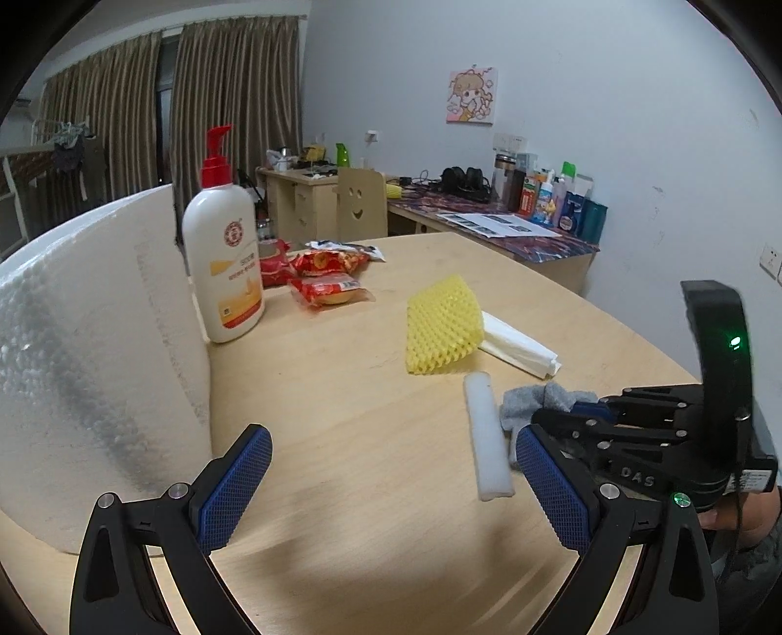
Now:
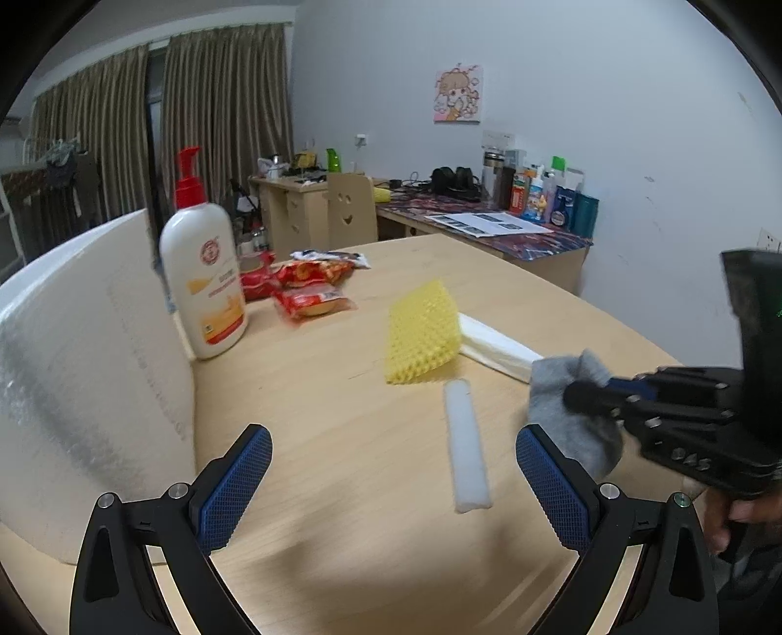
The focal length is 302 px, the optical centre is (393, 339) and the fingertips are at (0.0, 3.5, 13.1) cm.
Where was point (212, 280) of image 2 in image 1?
[233, 262]
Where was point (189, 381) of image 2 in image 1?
[205, 365]
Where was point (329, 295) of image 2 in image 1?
[348, 285]
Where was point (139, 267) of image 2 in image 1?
[164, 242]
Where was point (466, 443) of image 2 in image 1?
[488, 433]
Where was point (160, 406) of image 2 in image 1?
[181, 386]
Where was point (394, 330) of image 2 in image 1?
[415, 322]
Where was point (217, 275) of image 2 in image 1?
[238, 258]
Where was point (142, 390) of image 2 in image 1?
[166, 368]
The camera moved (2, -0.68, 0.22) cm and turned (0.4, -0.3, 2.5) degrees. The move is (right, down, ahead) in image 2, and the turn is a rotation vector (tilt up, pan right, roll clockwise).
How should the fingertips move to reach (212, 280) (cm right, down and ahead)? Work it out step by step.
Match in image 1: (233, 262)
Lens distortion: too large to triangulate
Estimated depth: about 22.9 cm
Right of the camera: about -16.1 cm
Down from the camera: about -5.3 cm
Offset = (right, down, depth) - fingertips = (-16.1, -5.3, 22.9) - (0.0, 3.5, 13.1) = (-16.1, -8.8, 9.8) cm
If I closed now, would that point be between the fingertips? no
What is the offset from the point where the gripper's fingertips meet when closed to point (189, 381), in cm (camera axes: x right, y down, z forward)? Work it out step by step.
Match in image 1: (205, 365)
Lens distortion: too large to triangulate
Estimated depth: about 20.7 cm
Right of the camera: about -17.0 cm
Down from the camera: about 3.5 cm
Offset = (right, down, depth) - fingertips = (-17.0, 3.5, 20.7) - (0.0, 3.5, 13.1) = (-17.0, 0.0, 7.6) cm
If I closed now, would that point be between the fingertips? no
